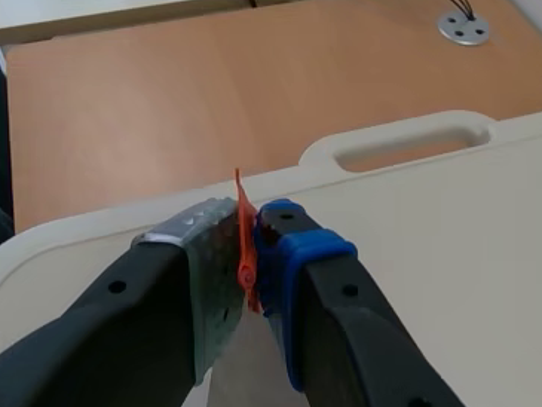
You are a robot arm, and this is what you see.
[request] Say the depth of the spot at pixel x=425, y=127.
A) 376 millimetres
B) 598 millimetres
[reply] A)
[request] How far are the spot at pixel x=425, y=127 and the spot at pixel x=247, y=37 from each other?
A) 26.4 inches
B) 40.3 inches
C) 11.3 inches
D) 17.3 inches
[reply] D)
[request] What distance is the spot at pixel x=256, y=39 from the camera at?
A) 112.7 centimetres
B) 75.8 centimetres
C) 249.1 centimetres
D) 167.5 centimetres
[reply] B)
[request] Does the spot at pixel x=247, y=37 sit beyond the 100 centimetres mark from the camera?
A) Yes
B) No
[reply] B)
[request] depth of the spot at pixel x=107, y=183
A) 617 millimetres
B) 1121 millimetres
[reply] A)
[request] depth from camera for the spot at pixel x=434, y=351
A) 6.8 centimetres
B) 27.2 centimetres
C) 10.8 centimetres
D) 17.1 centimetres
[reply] B)
